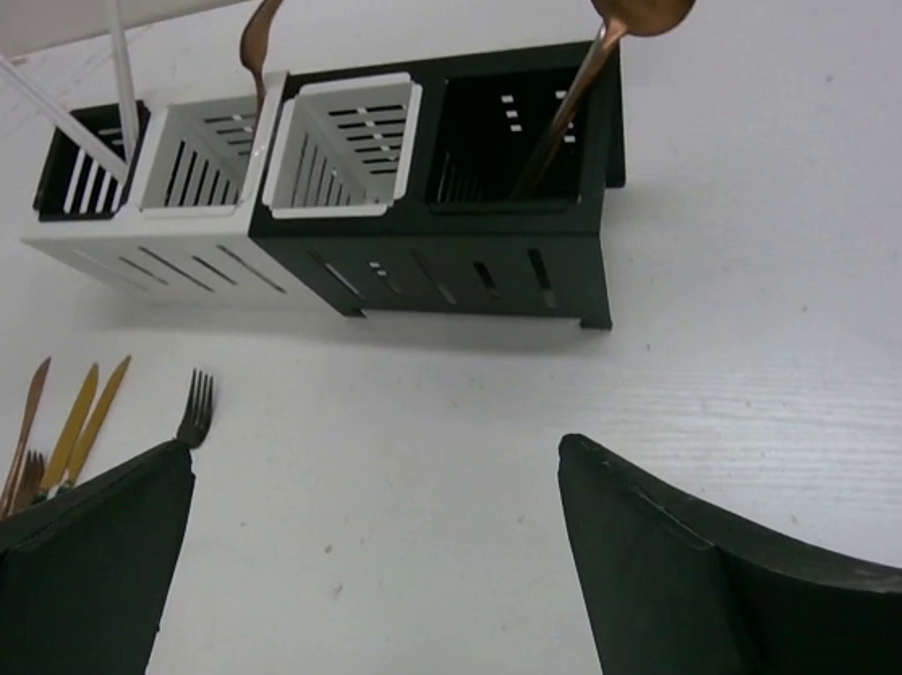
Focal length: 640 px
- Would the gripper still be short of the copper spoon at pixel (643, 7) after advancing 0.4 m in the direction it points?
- no
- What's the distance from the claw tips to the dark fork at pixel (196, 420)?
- 0.371 m
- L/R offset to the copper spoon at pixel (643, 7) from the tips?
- 0.111 m right
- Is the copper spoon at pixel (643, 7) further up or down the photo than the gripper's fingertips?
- up
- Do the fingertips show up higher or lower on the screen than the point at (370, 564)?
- higher
